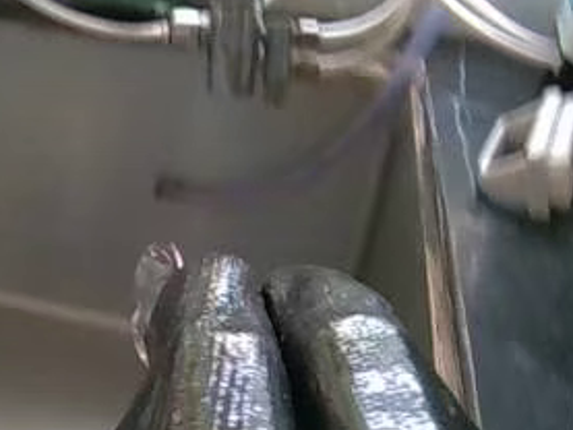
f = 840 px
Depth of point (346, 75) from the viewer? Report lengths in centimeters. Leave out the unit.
49.8
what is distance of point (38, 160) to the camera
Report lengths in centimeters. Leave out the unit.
55.0
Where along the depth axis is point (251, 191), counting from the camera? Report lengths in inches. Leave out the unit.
21.3
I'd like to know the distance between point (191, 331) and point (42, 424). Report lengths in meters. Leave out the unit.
0.473
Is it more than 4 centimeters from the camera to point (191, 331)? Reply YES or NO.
YES.
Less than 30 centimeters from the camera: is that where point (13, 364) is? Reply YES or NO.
NO.
